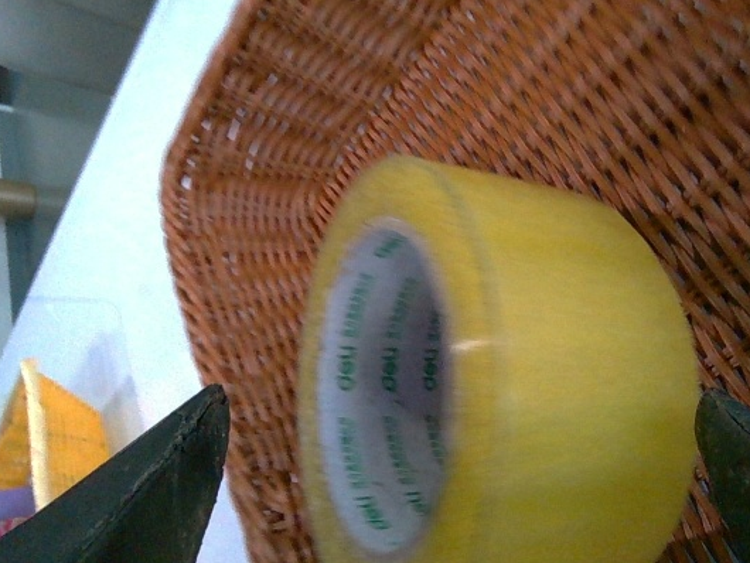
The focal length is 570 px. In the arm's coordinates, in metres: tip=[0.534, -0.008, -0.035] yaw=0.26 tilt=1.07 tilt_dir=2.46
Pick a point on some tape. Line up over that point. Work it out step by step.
Tape: pixel (501, 385)
Spot straight below the gripper: (460, 402)
Error right in the image ≈ 0.010 m
Error up in the image ≈ 0.003 m
Image right, in the arm's axes = (cos(yaw), sin(yaw)) = (cos(0.26), sin(0.26)) = (0.966, 0.257)
Image up, in the arm's axes = (-sin(yaw), cos(yaw)) = (-0.257, 0.966)
Move = error right × image right + error up × image up = 0.010 × (0.966, 0.257) + 0.003 × (-0.257, 0.966) = (0.009, 0.005) m
New position = tip + move = (0.534, -0.008) + (0.009, 0.005) = (0.543, -0.003) m
Length of the move = √(0.009² + 0.005²) = 0.010 m
Lined up before the move (within 0.02 m)? 0.010 < 0.02, so yes
